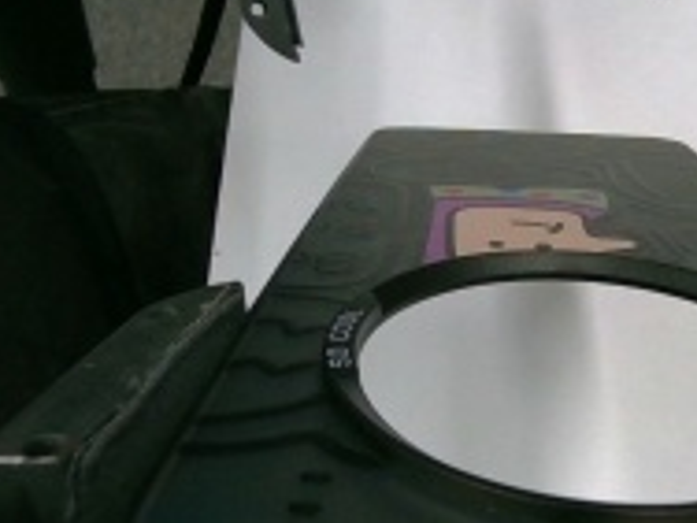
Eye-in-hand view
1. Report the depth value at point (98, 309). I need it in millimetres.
343
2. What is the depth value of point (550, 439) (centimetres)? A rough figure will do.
22
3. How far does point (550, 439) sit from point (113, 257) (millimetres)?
224
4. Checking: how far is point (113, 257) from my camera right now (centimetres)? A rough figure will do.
37
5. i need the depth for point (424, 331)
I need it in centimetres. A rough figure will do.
24
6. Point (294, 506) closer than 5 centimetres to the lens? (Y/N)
N.
